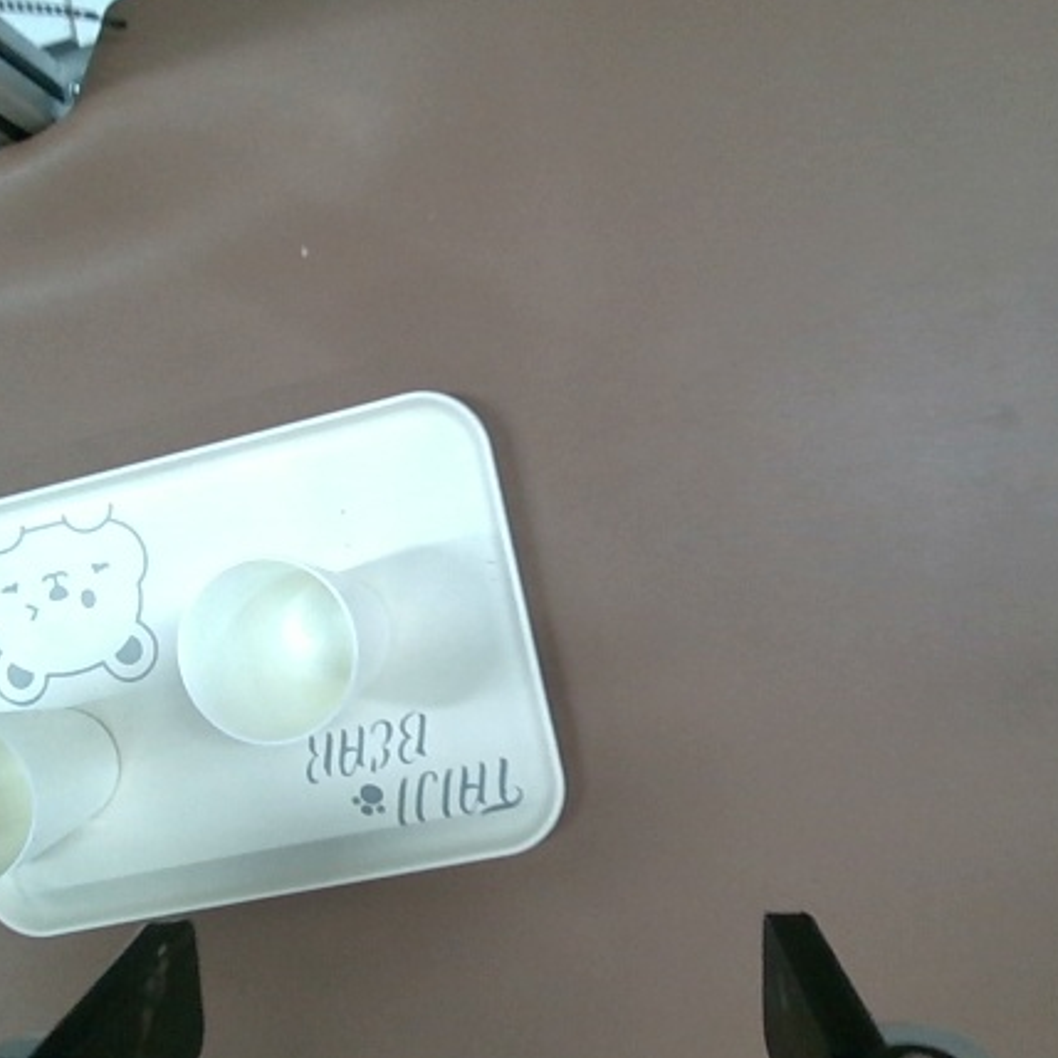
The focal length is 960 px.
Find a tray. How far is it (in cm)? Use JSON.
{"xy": [436, 772], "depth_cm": 46.1}
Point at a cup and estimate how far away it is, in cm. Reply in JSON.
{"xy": [35, 772], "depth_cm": 41.9}
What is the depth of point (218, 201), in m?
0.47
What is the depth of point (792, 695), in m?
0.44
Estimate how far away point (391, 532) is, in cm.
46.0
